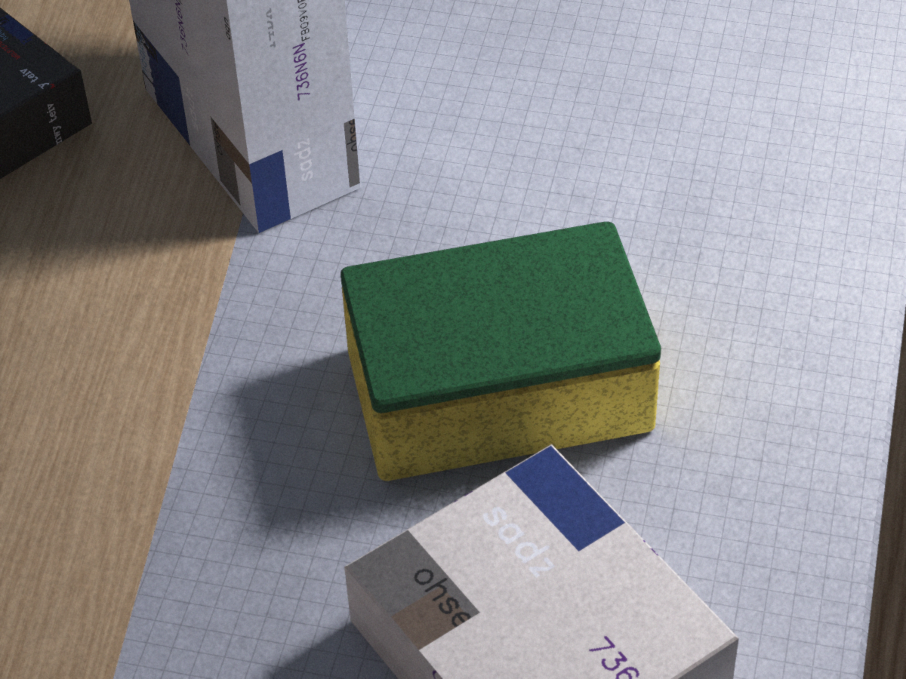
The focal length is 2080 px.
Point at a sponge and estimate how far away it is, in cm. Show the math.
Location: (500, 349)
Edges: (354, 376), (650, 320)
Apparent size = √((650 - 354)² + (376 - 320)²) = 301 px
Physical size ≈ 9.5 cm
Depth = focal length · physical size / apparent size = 2080 · 9.5 / 301 = 65.6 cm
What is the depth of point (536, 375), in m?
0.63
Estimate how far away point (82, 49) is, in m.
0.80
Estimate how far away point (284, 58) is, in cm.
68.0
